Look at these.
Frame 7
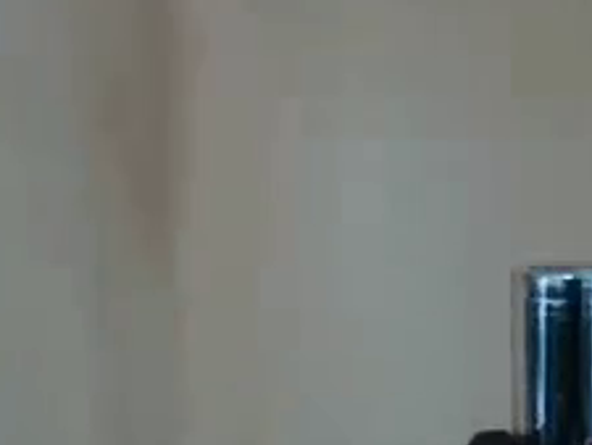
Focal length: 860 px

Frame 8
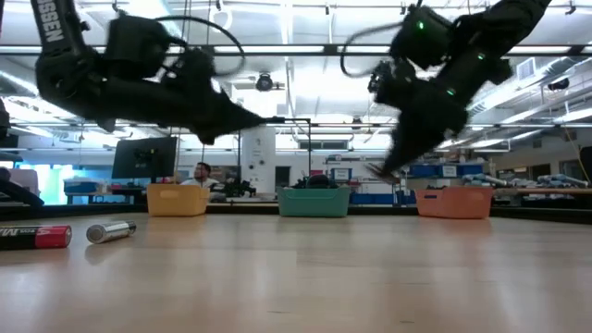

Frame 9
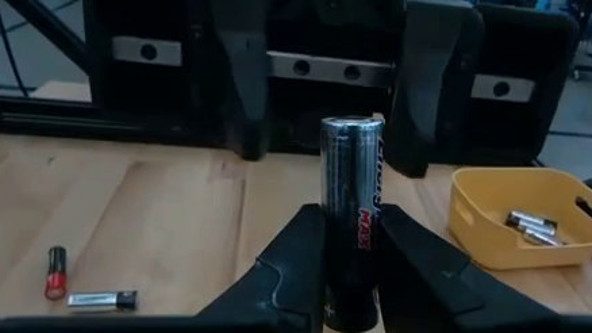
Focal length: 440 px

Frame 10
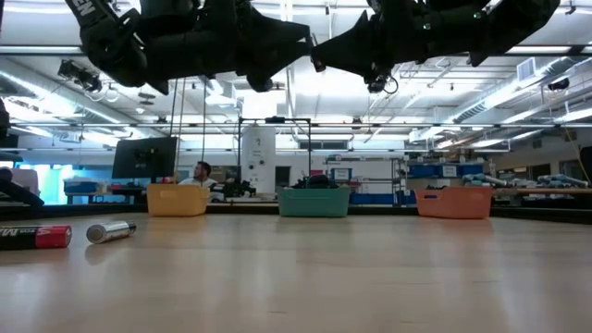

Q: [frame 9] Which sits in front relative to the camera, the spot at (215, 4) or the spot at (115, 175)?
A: The spot at (215, 4)
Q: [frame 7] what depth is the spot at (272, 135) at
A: 18.8 centimeters
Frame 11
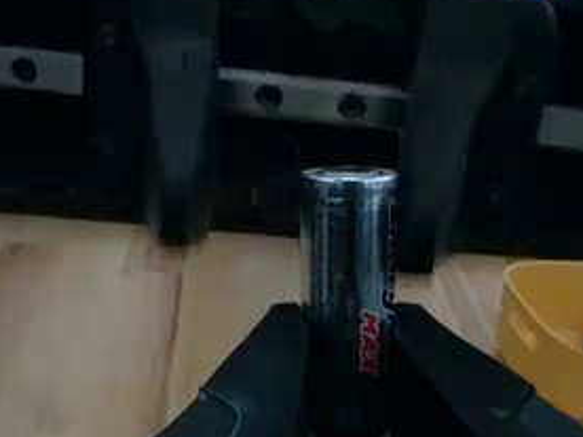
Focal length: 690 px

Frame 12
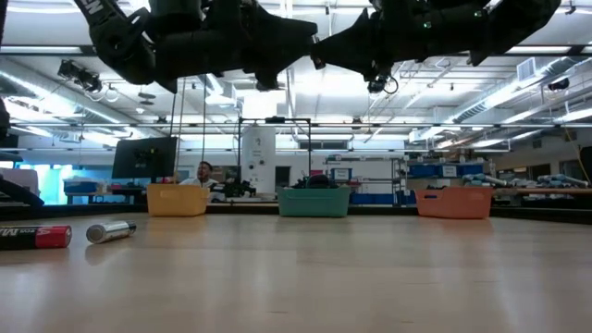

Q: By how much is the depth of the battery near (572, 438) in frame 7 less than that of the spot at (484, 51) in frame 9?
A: 7.4 centimeters
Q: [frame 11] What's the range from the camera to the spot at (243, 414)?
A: 6.9 centimeters
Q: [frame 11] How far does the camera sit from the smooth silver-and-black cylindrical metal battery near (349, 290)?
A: 9.7 centimeters
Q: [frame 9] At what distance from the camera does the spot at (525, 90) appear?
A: 17.1 centimeters
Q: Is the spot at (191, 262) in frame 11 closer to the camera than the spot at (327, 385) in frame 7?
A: Nope
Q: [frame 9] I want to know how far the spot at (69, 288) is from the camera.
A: 36.1 centimeters
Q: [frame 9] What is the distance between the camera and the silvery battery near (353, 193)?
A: 9.7 centimeters
